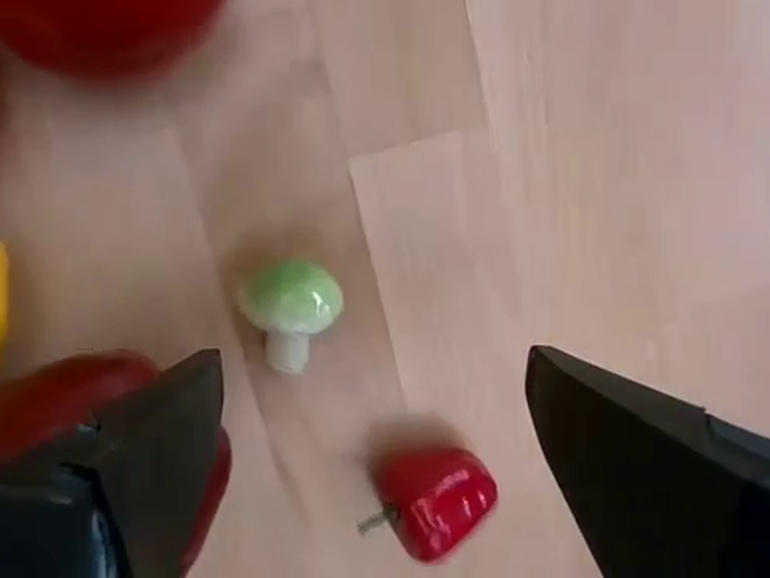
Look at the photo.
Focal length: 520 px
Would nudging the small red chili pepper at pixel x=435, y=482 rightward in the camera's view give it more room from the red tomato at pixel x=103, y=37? yes
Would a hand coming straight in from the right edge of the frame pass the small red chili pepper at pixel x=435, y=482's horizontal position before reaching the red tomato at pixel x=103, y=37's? yes
